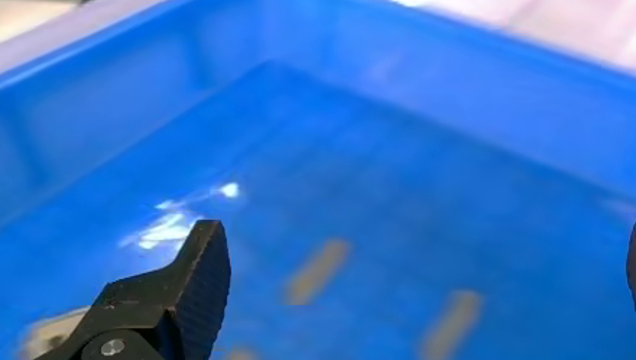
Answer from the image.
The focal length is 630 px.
(1) How much more depth does the point at (138, 57) have than the point at (620, 331)? Give it in cm.
Solution: 12.9 centimeters.
(2) what depth is the point at (422, 286) at
Give it in cm.
Solution: 30.3 centimeters.
(3) What's the depth to the point at (432, 22)? Give it in cm.
Solution: 37.3 centimeters.
